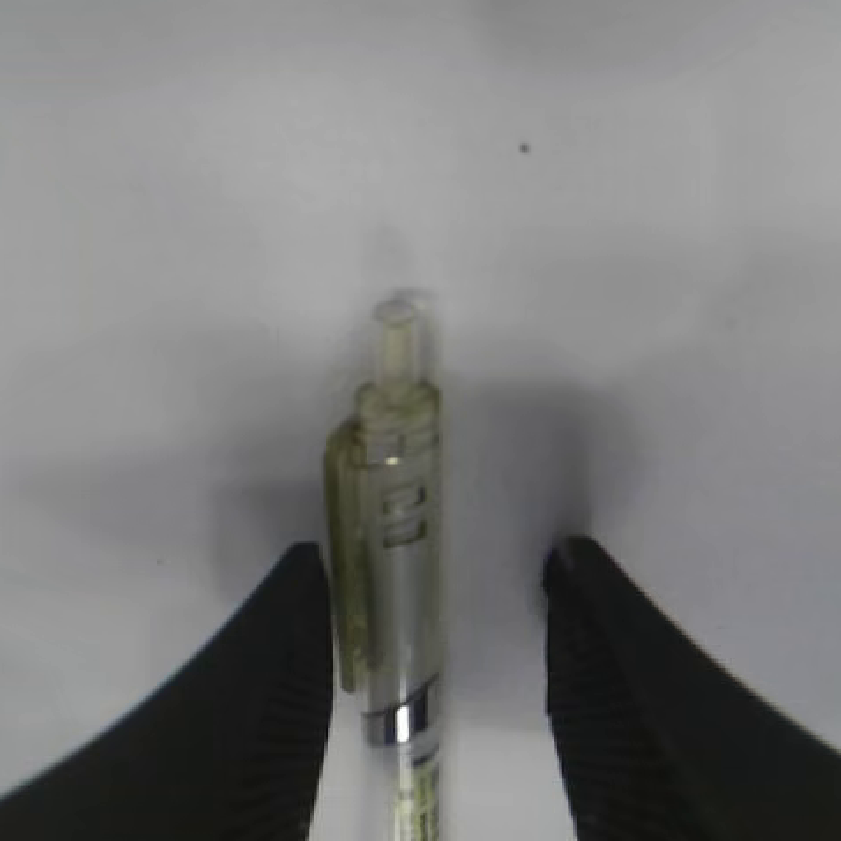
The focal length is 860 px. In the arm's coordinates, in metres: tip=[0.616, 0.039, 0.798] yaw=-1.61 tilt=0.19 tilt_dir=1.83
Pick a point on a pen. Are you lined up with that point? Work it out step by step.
Pen: pixel (394, 577)
Where the gripper would land: (433, 565)
Gap right in the picture: about -0.004 m
Gap up in the picture: about 0.003 m
Picture right, in the arm's axes = (cos(yaw), sin(yaw)) = (cos(-1.61), sin(-1.61)) = (-0.039, -0.999)
Picture up, in the arm's axes = (-sin(yaw), cos(yaw)) = (0.999, -0.039)
Move = gap right * picture right + gap up * picture up = -0.004 * (-0.039, -0.999) + 0.003 * (0.999, -0.039) = (0.003, 0.004) m
Goal = tip + move = (0.616, 0.039) + (0.003, 0.004) = (0.619, 0.043) m
Length of the move = sqrt(0.003^2 + 0.004^2) = 0.005 m
Lined up (within 0.02 m)? 0.005 < 0.02, so yes
